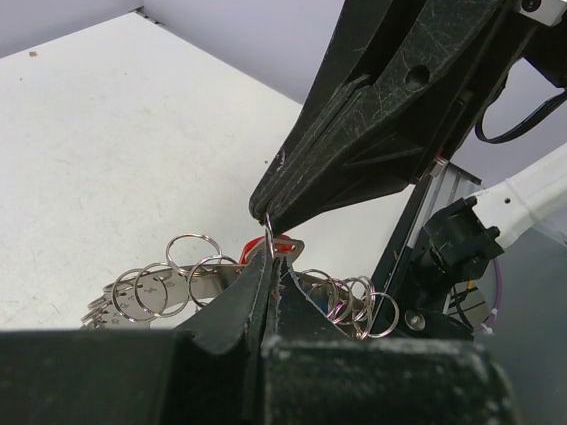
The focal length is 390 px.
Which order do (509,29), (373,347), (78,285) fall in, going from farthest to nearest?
(78,285)
(509,29)
(373,347)

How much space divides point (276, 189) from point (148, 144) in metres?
0.51

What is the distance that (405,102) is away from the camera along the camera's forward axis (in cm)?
14.2

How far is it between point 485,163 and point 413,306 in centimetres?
37.2

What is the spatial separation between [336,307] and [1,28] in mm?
761

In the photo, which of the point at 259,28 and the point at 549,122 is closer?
the point at 549,122

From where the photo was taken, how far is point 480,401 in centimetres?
3.0

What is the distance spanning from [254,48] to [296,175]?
0.75 metres

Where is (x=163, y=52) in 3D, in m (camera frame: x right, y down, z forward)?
(-0.240, -0.319, 0.786)

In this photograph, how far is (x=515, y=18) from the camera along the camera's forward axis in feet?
0.47

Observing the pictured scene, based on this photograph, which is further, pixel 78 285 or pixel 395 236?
pixel 395 236

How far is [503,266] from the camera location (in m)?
0.65

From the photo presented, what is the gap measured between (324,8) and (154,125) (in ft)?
1.22

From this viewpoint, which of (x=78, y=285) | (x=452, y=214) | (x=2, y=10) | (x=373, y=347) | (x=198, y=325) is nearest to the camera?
(x=373, y=347)

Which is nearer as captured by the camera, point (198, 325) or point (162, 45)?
point (198, 325)

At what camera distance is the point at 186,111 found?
0.69 meters

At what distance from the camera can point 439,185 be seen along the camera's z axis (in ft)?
2.44

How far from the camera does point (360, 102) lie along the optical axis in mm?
148

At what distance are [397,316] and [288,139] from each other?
419 mm

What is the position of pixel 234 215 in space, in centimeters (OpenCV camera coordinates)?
(-7.1, 0.5, 57.3)

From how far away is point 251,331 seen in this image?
79 mm

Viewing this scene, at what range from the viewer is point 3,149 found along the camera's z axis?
542mm

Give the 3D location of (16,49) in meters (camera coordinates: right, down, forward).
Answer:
(-0.464, -0.283, 0.681)
